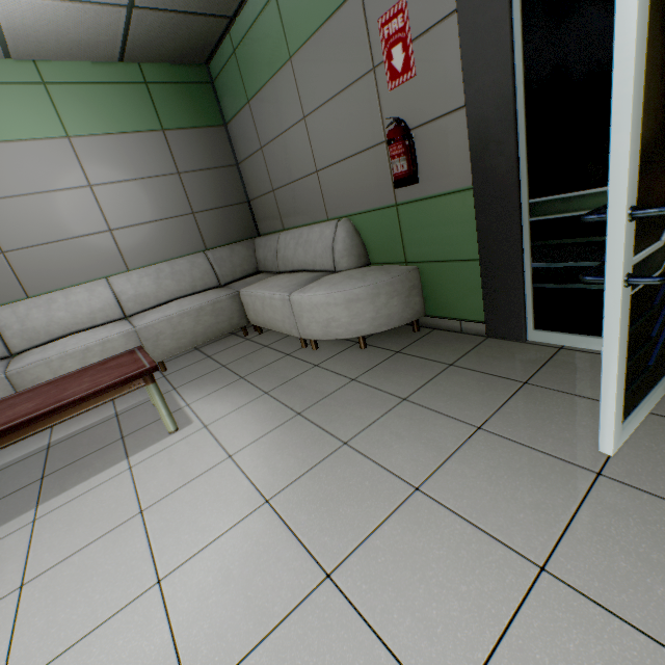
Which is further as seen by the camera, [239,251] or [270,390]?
[239,251]

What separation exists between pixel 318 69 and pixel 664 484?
3.62 metres

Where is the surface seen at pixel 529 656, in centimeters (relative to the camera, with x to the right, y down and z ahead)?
(52, 86, 88)

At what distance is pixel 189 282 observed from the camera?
4281 millimetres

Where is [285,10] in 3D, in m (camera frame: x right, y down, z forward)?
(-0.42, -2.88, 2.98)

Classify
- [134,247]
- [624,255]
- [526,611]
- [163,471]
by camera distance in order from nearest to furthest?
[526,611] → [624,255] → [163,471] → [134,247]

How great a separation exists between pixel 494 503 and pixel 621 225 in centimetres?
108

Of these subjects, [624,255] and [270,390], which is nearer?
[624,255]

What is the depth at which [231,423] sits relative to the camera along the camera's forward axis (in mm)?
2338

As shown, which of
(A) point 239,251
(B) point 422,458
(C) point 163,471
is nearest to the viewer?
(B) point 422,458

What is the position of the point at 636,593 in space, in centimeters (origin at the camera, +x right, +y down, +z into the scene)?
(86, 74, 94)

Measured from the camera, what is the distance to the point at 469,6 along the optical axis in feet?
6.22

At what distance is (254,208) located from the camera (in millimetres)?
4863

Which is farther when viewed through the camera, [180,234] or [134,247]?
[180,234]

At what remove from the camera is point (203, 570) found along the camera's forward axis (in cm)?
133

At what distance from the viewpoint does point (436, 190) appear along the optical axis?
2.52m

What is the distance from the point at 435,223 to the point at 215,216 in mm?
3234

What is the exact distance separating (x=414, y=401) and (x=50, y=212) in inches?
167

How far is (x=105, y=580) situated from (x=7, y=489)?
1.48 m

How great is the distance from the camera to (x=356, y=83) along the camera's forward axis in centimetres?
270

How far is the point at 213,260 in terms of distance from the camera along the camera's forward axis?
450cm

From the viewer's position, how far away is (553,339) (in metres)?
2.28

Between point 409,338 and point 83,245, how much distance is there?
3.78 m
